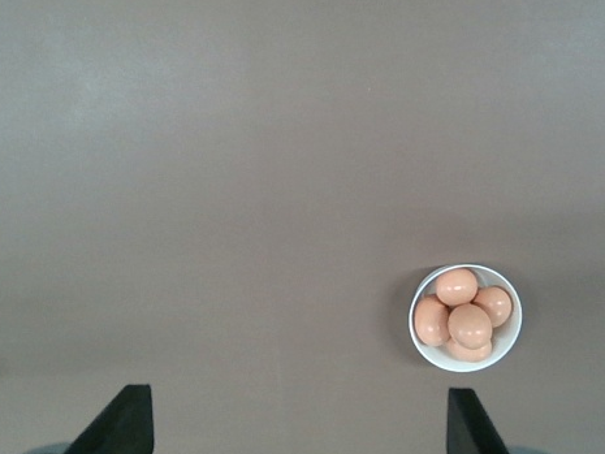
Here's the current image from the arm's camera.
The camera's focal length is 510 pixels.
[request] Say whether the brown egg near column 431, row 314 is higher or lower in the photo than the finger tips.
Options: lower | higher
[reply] higher
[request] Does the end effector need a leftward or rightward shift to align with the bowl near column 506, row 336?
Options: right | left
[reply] right
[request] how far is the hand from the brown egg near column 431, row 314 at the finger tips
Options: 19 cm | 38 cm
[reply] 38 cm
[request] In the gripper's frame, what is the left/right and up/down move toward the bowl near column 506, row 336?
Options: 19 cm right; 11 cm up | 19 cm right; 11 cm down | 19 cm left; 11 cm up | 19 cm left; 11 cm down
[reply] 19 cm right; 11 cm down
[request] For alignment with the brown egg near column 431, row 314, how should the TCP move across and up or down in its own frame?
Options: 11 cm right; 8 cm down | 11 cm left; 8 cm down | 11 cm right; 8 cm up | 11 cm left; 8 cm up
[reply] 11 cm right; 8 cm down
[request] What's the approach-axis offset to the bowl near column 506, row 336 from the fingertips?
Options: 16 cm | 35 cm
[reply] 35 cm
